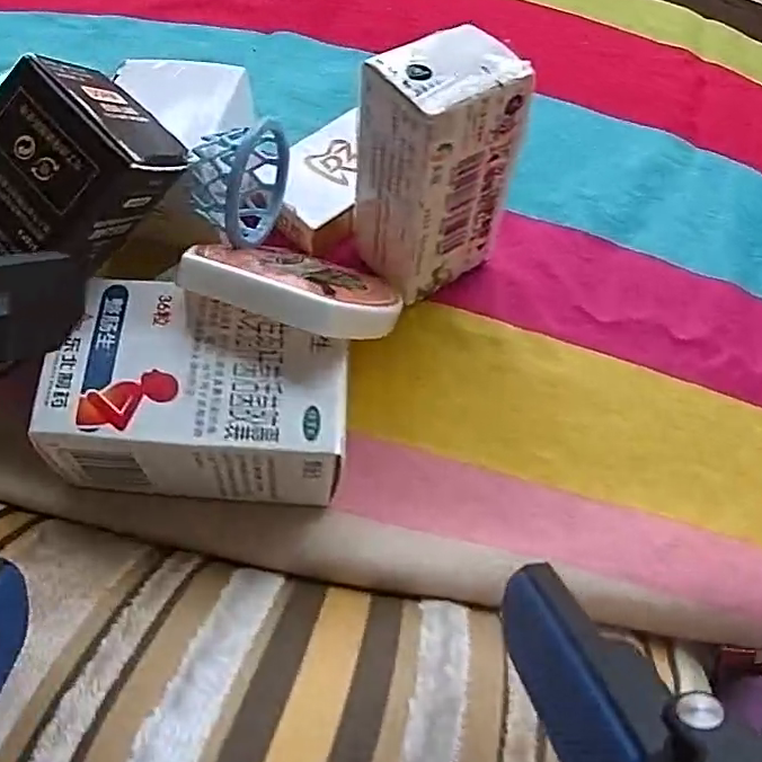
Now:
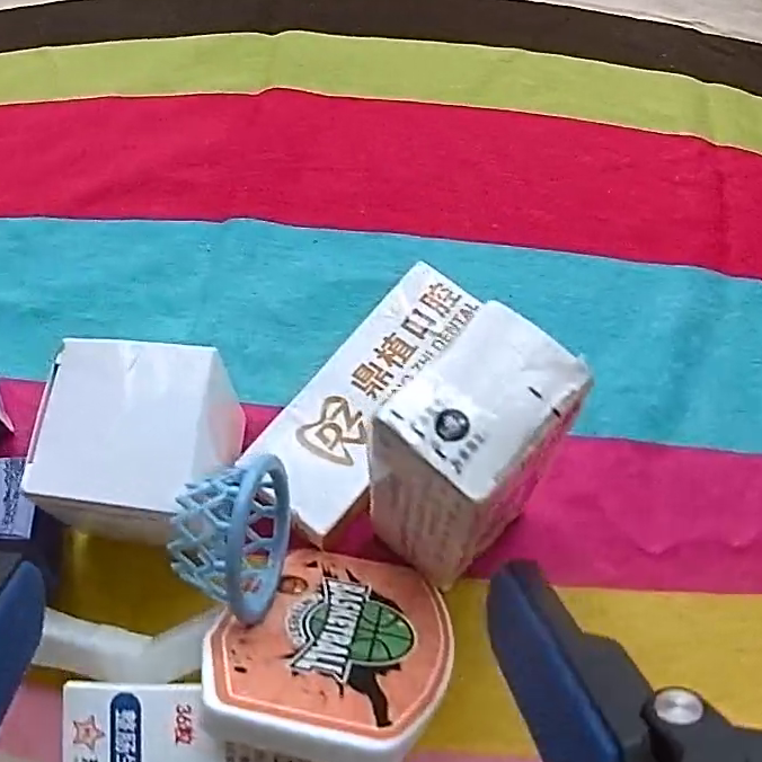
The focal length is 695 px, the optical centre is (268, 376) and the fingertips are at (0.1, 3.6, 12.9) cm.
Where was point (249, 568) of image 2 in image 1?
[246, 202]
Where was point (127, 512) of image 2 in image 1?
[150, 191]
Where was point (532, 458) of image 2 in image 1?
[481, 125]
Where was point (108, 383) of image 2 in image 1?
[154, 83]
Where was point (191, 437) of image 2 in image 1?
[214, 120]
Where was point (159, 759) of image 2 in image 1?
[135, 338]
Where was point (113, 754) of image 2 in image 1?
[95, 333]
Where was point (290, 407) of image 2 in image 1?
[302, 142]
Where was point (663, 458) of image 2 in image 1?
[615, 253]
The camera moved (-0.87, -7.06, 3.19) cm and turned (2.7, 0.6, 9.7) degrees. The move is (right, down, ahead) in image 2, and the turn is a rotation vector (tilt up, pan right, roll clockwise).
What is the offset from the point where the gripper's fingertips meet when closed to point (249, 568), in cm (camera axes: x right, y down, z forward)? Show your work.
In image 1: (246, 202)
Lens distortion: small
Corrected for the turn = (246, 202) rotated by (-2.7, -0.6, -9.7) degrees = (213, 243)
Shift in y = 243 - 568 = -325 px
Pixels from centre = 243 - 376 = -133 px
Depth = (focal length × move down - pixels from centre × move ahead) / shift = (695 × (-7.06) - (-133) × 3.19) / (-325) = (-4906.7 - (-424.27)) / (-325) = -4482.43 / (-325) = 13.8 cm
Right of the camera = (x - centre x) × depth / focal length = (249 - 268) × 13.8 / 695 = -0.4 cm
Down from the camera = (y - centre y) × depth / focal length = (568 - 376) × 13.8 / 695 = 3.8 cm
From the fingertips = (right, down, depth) - fingertips = (-0.4, 3.8, 13.8) - (0.1, 3.6, 12.9) = (-0.5, 0.2, 0.9) cm
Would the fingertips close on that exact spot? maybe
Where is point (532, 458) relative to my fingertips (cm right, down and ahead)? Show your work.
In image 1: (481, 125)
Lens distortion: too large to triangulate
Depth ≈ 11.2 cm
Right of the camera ≈ 4.5 cm
Down from the camera ≈ 1.4 cm
From the fingertips = (right, down, depth) - fingertips = (4.5, 1.4, 11.2) - (0.1, 3.6, 12.9) = (4.4, -2.2, -1.7) cm
Would the fingertips close on that exact spot? no
